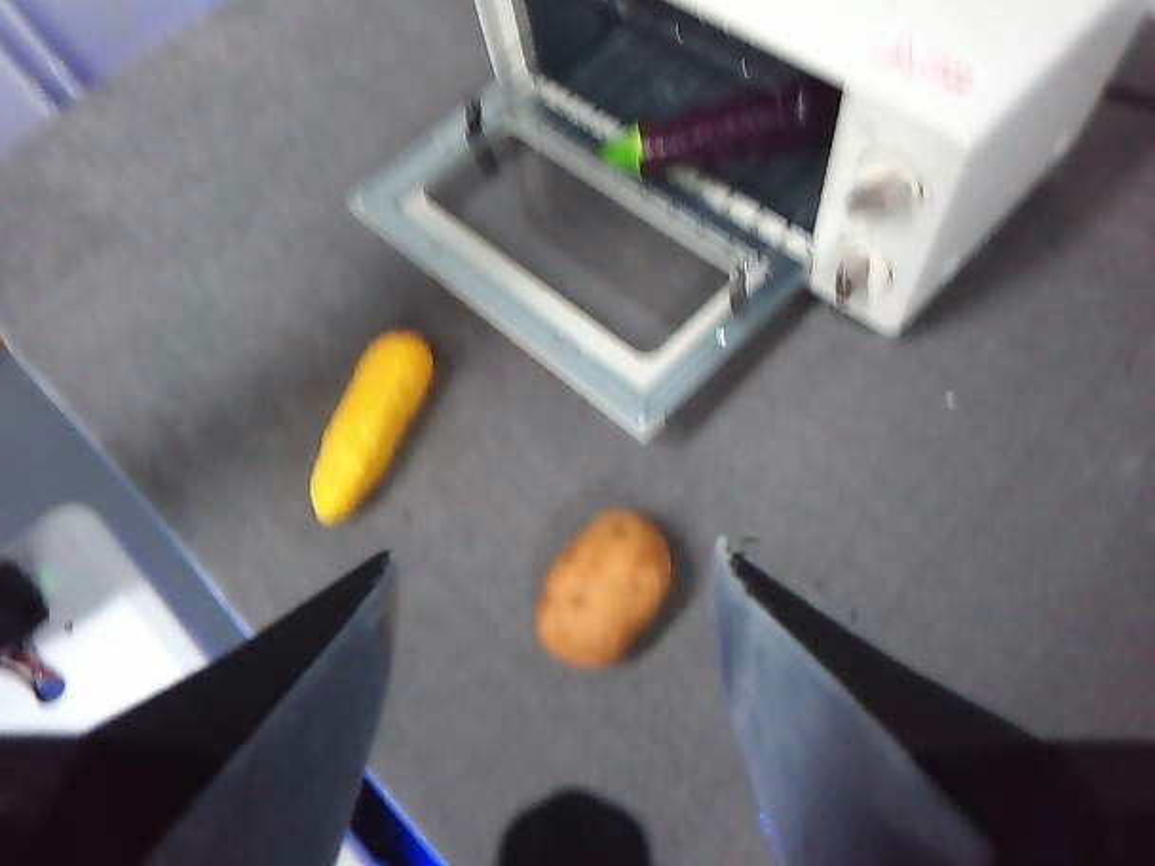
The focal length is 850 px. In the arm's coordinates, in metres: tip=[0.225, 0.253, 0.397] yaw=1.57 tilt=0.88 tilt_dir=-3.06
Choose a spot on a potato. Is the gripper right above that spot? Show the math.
Potato: at (608, 582)
Where the gripper would land: (618, 792)
Offset right in the image ~ -0.001 m
Offset up in the image ~ 0.099 m
Image right, in the arm's axes = (cos(yaw), sin(yaw)) = (cos(1.57), sin(1.57)) = (0.001, 1.000)
Image up, in the arm's axes = (-sin(yaw), cos(yaw)) = (-1.000, 0.001)
Move = offset right * image right + offset up * image up = -0.001 * (0.001, 1.000) + 0.099 * (-1.000, 0.001) = (-0.099, -0.001) m
New position = tip + move = (0.225, 0.253) + (-0.099, -0.001) = (0.126, 0.252) m
Length of the move = sqrt((-0.099)**2 + (-0.001)**2) = 0.099 m
Lined up (within 0.02 m)? 0.099 >= 0.02, so no
